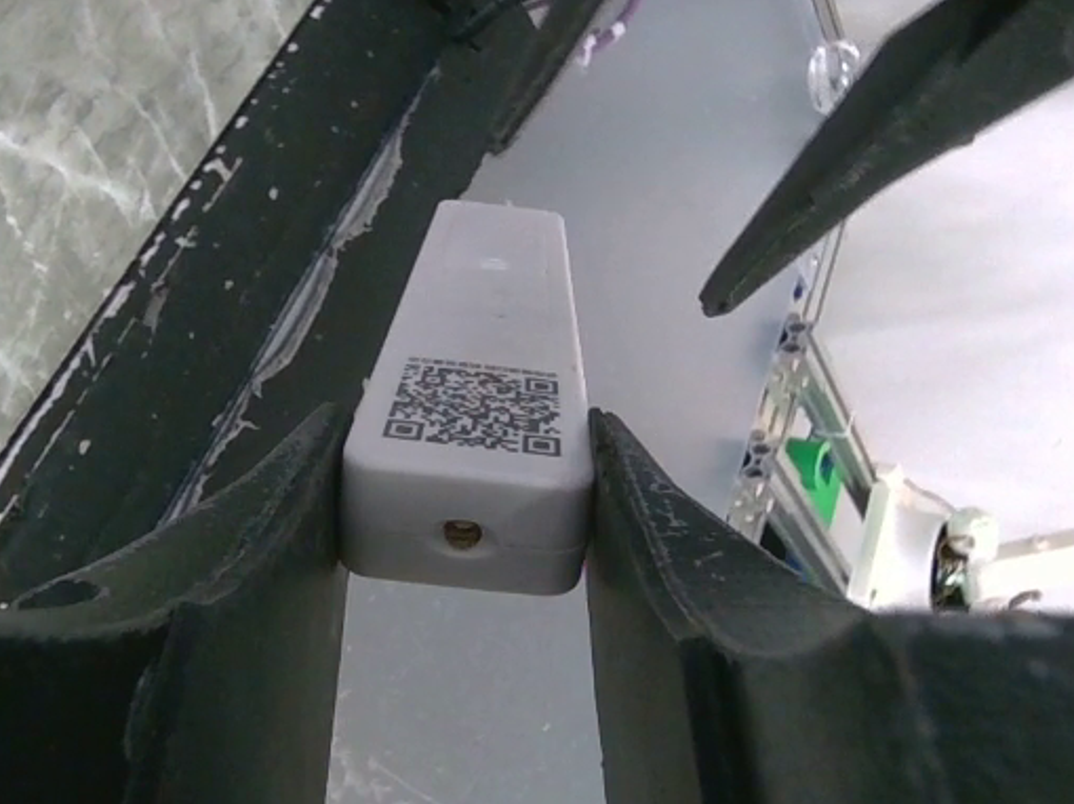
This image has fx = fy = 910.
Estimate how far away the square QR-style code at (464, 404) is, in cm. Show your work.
Real size ≈ 2.5 cm
Edge pixels: (394, 396), (561, 415)
Size in the image = √((561 - 394)² + (415 - 396)²) = 168 px
Depth = focal length × real size / size in the image = 910 × 2.5 / 168 = 13.5 cm
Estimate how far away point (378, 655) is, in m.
0.410
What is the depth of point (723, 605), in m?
0.072
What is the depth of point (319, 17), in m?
0.371
